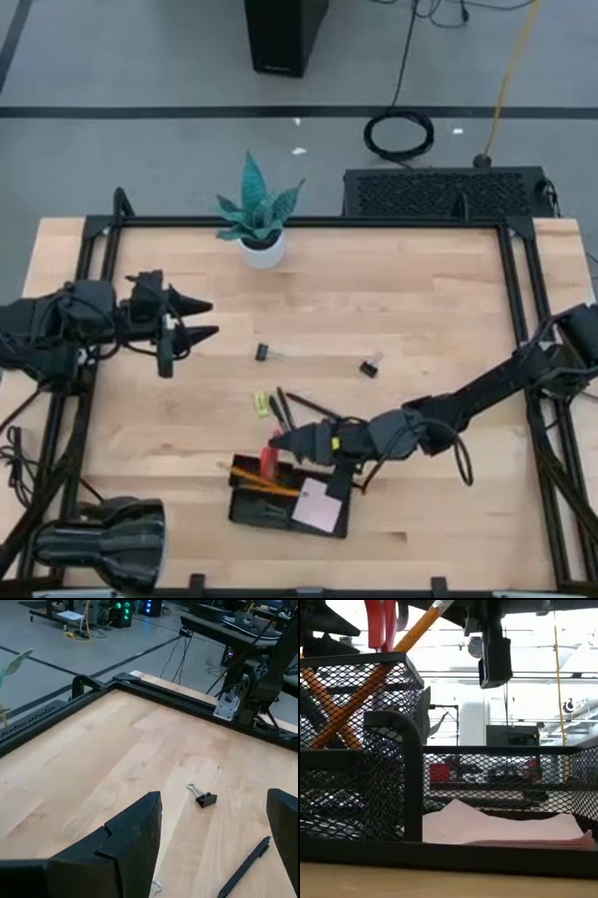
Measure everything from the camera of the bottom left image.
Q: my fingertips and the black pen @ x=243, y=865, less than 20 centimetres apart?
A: no
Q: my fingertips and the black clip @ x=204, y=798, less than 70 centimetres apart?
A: yes
